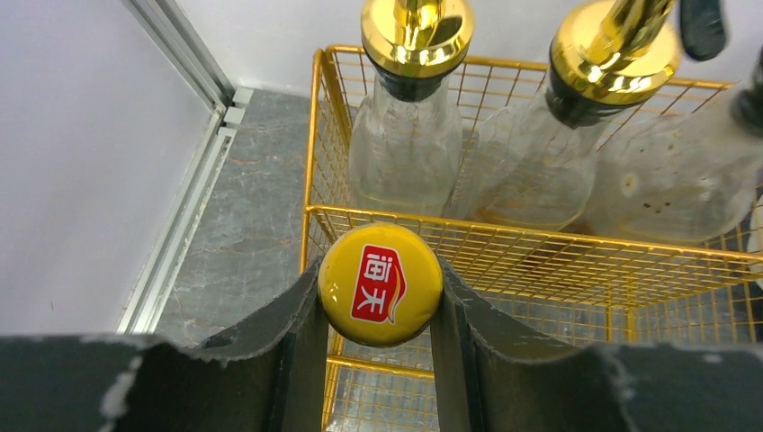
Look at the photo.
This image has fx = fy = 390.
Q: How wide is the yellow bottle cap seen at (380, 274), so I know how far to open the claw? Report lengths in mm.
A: About 34 mm
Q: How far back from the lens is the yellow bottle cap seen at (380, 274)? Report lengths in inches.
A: About 4.0 in
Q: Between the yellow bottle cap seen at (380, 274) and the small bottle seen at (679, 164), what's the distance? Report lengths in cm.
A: About 13.7 cm
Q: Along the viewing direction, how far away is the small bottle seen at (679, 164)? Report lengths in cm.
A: About 15.6 cm
